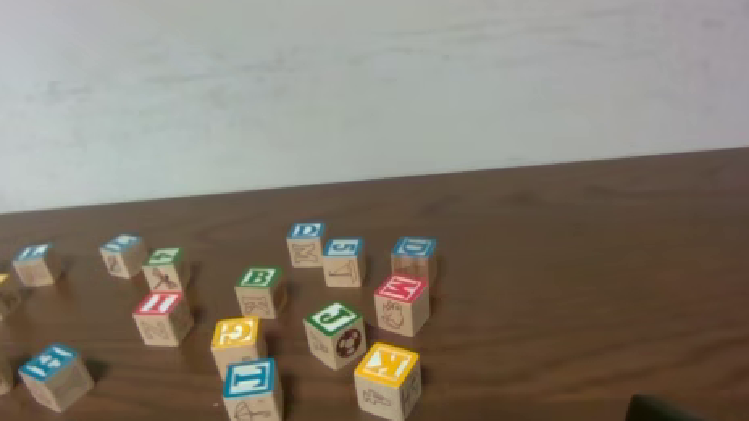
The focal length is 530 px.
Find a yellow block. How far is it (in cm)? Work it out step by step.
Pixel: (386, 365)
Opposite edges: (364, 357), (409, 372)
Size in the image = √((409 − 364)² + (372 − 357)²) = 47 px
Physical size ≈ 2.8 cm
Distance from the camera = focal length × physical size / size in the image = 530 × 2.8 / 47 = 31.6 cm
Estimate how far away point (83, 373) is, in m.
0.363
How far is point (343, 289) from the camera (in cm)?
43.4
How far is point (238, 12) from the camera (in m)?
0.540
